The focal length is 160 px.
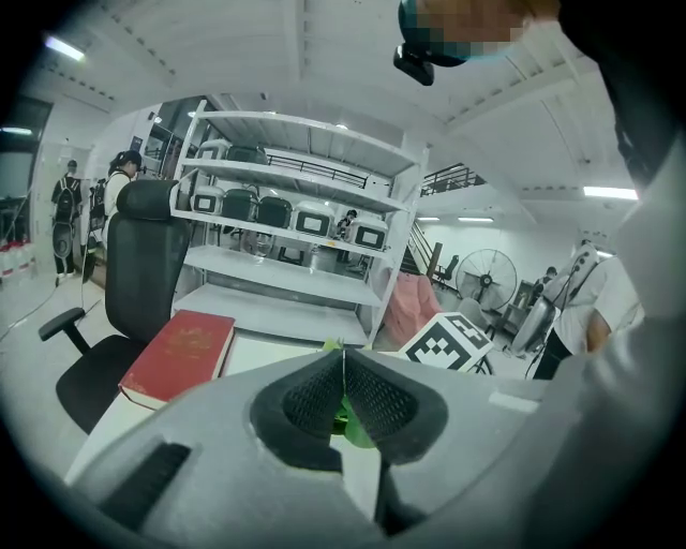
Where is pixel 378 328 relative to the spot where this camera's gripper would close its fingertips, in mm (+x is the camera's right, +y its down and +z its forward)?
(424, 648, 1761)

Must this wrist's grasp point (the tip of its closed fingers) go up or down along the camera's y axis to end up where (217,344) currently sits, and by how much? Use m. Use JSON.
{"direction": "down", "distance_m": 0.112}

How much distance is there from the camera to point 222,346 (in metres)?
0.290

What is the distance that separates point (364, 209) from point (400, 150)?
0.743 m

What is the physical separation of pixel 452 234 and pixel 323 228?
17.987 ft

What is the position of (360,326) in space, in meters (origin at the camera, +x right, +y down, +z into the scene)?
(0.197, 0.629, 1.763)

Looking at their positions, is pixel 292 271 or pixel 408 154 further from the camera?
pixel 292 271

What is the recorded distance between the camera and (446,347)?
0.141 metres

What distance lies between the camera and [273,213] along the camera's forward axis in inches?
49.56

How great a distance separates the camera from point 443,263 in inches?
200.43

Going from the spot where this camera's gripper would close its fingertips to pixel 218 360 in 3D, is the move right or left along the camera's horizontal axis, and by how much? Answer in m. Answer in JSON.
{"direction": "left", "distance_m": 0.263}

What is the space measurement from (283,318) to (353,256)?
3675 millimetres

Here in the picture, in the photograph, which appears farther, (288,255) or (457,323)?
(288,255)

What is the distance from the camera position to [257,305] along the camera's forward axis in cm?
164.7

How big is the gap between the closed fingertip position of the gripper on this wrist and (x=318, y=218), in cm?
112.1

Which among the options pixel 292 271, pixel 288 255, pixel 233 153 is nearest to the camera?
pixel 233 153

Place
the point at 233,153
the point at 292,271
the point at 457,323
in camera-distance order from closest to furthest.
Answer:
the point at 457,323, the point at 233,153, the point at 292,271

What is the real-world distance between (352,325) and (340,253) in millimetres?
3269

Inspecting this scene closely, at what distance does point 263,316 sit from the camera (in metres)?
1.486

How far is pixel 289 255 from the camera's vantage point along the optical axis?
10.939ft

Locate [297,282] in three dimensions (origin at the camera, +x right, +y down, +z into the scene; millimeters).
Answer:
(-393, 99, 1352)

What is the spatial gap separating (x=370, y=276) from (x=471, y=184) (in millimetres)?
4691

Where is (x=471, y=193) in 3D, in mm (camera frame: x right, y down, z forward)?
(3223, -1958, 3213)

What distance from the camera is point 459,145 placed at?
1.577 m

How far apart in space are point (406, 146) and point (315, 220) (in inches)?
62.78

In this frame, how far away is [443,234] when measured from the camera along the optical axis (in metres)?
5.275

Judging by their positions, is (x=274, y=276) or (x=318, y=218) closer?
(x=318, y=218)
